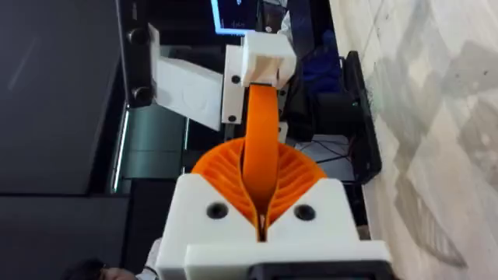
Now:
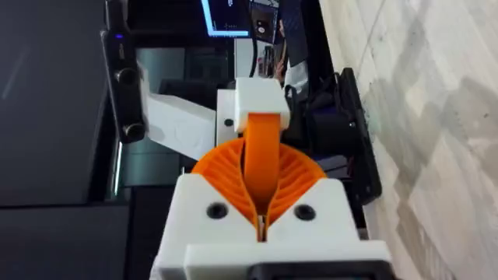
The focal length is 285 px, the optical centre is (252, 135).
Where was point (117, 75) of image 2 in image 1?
[129, 35]
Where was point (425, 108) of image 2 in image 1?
[427, 78]
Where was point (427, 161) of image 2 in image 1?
[427, 130]
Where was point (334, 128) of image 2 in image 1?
[337, 107]
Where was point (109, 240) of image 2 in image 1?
[107, 232]
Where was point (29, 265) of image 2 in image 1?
[26, 253]
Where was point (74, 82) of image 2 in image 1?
[80, 74]
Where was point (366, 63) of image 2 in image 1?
[372, 44]
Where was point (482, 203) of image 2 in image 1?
[479, 160]
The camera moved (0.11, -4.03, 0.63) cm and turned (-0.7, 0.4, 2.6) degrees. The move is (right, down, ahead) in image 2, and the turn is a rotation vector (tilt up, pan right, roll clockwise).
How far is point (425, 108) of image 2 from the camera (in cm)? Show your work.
In image 1: (427, 78)
Lens distortion: small
Corrected for the turn = (427, 78) rotated by (0.7, -0.4, -2.6) degrees = (422, 67)
Parallax in y = 67 - 108 = -41 px
Pixels from centre = 67 - 135 = -68 px
Depth = (focal length × move down - pixels from centre × move ahead) / parallax = (285 × (-4.03) - (-68) × 0.63) / (-41) = (-1148.55 - (-42.84)) / (-41) = -1105.71 / (-41) = 27.0 cm
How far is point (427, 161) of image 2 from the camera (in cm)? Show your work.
In image 1: (427, 130)
Lens distortion: small
Corrected for the turn = (427, 130) rotated by (0.7, -0.4, -2.6) degrees = (424, 119)
Parallax in y = 119 - 161 = -42 px
Pixels from centre = 119 - 135 = -16 px
Depth = (focal length × move down - pixels from centre × move ahead) / parallax = (285 × (-4.03) - (-16) × 0.63) / (-42) = (-1148.55 - (-10.08)) / (-42) = -1138.47 / (-42) = 27.1 cm
